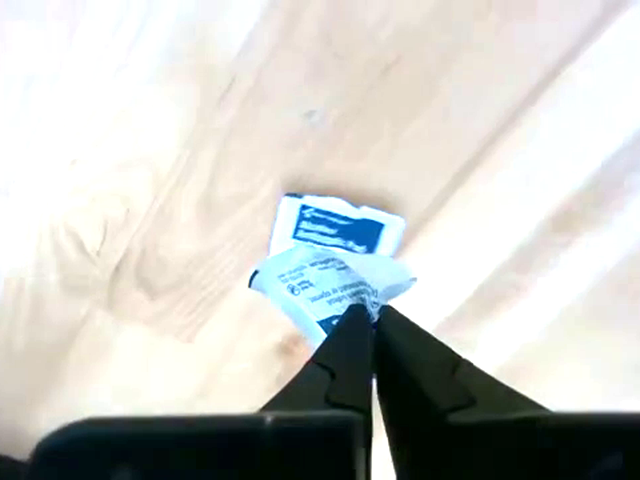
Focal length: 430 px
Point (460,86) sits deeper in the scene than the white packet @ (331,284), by 0.038 m.
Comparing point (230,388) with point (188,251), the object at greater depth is point (230,388).
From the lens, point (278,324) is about 0.206 m away.
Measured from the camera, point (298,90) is 0.153 m away.
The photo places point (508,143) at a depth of 0.165 m.
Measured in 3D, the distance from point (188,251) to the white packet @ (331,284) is 0.091 m.
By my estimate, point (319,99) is 0.155 m from the camera.
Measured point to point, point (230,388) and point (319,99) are 0.155 m apart.
